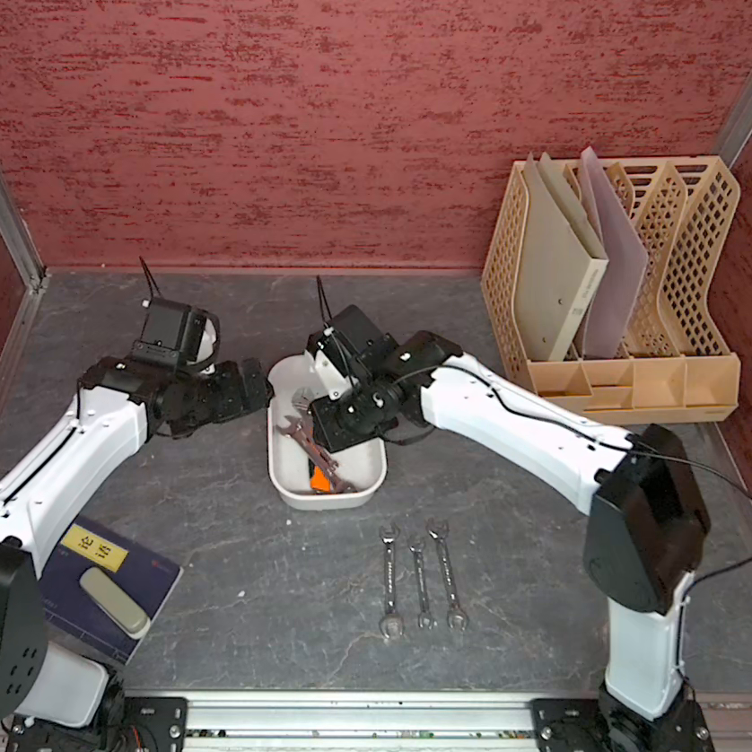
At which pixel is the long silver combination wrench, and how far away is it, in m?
(390, 626), 0.831 m
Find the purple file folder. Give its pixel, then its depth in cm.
(607, 323), 100.8 cm
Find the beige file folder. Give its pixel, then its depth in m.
(562, 275), 0.865 m
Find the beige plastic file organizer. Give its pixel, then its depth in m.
(674, 361), 0.995 m
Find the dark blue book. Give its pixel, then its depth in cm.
(141, 576), 86.6 cm
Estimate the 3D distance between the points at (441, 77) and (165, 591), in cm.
81.9
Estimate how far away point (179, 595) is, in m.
0.857
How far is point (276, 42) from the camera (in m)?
0.917
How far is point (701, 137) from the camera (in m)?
1.045
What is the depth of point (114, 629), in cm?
82.1
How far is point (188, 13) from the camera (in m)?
0.887
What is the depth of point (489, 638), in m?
0.828
